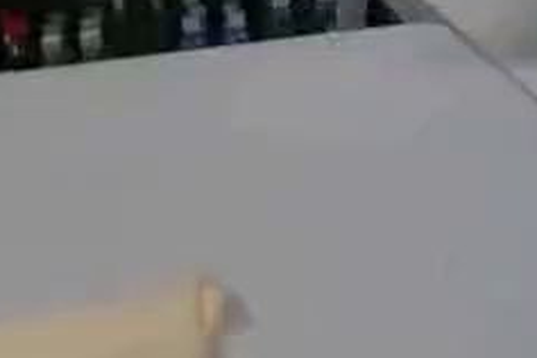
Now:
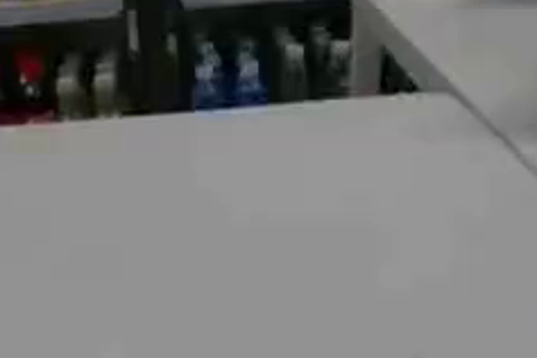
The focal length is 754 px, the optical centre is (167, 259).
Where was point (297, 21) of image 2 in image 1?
out of view
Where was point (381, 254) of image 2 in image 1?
[378, 176]
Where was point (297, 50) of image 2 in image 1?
out of view
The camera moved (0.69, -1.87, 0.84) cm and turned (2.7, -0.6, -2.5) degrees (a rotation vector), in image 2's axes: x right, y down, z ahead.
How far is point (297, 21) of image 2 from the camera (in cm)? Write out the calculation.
In image 1: out of view, so can't triangulate
Depth ≈ 144.8 cm
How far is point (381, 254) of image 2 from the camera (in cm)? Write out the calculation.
In image 1: (378, 176)
Lens distortion: small
With the camera's turn undone = (378, 176) rotated by (-2.7, 0.6, 2.5) degrees = (388, 221)
Shift in y = 221 − 254 = -33 px
Pixels from centre = 221 − 259 = -38 px
Depth = (focal length × move down − pixels from centre × move ahead) / shift = (754 × (-1.87) − (-38) × 0.84) / (-33) = (-1409.98 − (-31.92)) / (-33) = -1378.06 / (-33) = 41.8 cm
